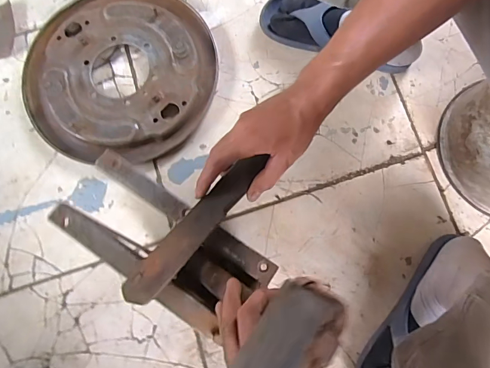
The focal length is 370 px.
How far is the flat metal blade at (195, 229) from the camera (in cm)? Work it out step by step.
Edge pixels: (261, 155), (129, 302)
Actual size ~ 19.7 cm
Size in pixels = sqrt((261 - 129)**2 + (302 - 155)**2) = 198 px
Depth = focal length * actual size / size in pixels = 370 * 19.7 / 198 = 36.8 cm
